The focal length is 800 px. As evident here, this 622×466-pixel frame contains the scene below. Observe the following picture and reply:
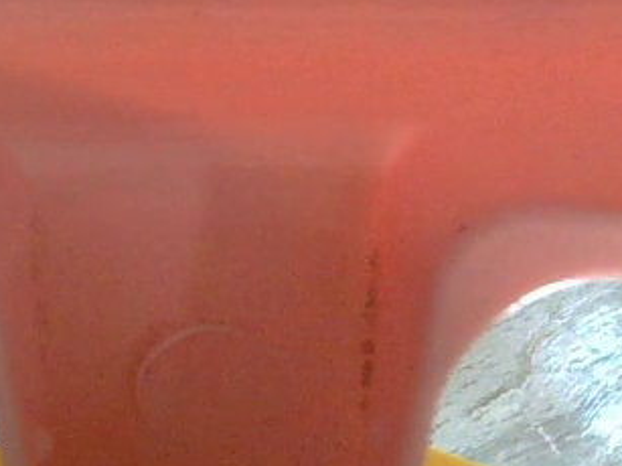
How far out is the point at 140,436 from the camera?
0.051 m

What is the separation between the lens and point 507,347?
0.520ft

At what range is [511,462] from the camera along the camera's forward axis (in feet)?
0.637

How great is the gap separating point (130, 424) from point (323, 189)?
0.019 meters

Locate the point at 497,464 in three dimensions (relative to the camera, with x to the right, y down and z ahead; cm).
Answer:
(4.2, 5.2, 19.4)

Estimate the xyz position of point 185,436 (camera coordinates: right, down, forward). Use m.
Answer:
(-0.008, 0.013, 0.052)

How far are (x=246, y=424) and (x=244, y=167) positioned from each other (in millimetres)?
16

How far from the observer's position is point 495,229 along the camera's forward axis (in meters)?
0.048

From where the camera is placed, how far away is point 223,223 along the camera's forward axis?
49mm

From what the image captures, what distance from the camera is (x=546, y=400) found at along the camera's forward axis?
0.177 m

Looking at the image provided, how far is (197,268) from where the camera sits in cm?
4.9

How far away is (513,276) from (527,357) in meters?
0.119

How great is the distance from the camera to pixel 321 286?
5.0cm

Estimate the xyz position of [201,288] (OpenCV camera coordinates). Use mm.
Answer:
(-7, 3, 49)

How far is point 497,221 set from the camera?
49 millimetres
